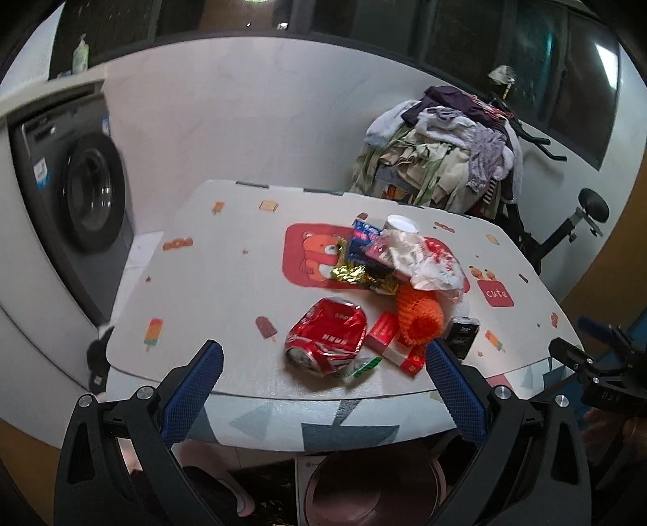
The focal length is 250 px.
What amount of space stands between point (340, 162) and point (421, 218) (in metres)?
0.787

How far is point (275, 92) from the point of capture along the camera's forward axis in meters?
0.919

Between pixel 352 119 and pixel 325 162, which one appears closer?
pixel 352 119

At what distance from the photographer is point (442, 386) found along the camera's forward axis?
0.090 m

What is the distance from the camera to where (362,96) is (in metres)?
1.029

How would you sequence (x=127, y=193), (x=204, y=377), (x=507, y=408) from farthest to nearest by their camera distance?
(x=127, y=193) → (x=204, y=377) → (x=507, y=408)

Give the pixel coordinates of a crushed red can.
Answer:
(325, 338)

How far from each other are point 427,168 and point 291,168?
2.252ft

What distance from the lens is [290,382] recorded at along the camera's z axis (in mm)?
280

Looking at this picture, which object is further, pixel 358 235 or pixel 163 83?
pixel 163 83

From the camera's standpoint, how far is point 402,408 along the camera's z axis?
27.2cm

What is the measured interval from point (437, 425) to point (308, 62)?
131.1cm

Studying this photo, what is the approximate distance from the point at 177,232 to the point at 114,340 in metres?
0.254

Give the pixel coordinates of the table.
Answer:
(194, 283)

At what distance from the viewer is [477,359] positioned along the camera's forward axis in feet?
1.086

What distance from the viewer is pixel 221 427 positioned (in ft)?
0.748

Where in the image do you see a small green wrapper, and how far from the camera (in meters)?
(363, 367), 0.284 meters

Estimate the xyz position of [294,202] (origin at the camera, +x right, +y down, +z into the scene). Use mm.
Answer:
(-65, -162, 588)

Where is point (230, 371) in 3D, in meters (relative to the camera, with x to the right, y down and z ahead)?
(-0.112, 0.127, 0.275)

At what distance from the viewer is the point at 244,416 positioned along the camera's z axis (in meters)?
0.241

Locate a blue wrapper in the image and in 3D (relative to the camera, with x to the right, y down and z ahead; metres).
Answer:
(362, 238), at (0.065, -0.048, 0.395)
